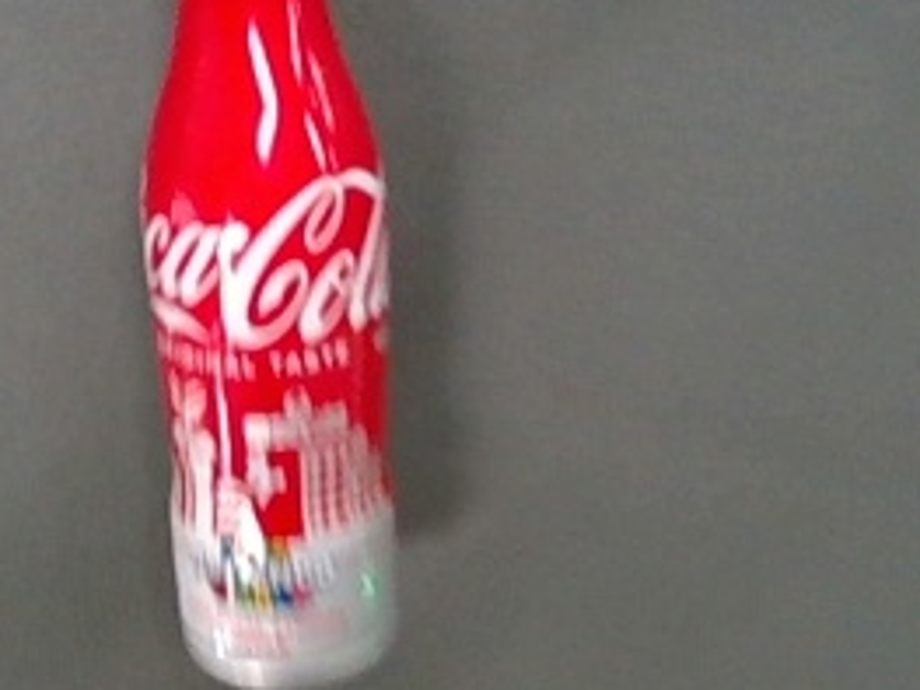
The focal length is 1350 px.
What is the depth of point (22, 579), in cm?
34.0
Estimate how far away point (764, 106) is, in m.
0.310
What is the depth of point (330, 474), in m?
0.275
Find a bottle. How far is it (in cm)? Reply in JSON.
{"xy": [274, 260], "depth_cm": 25.3}
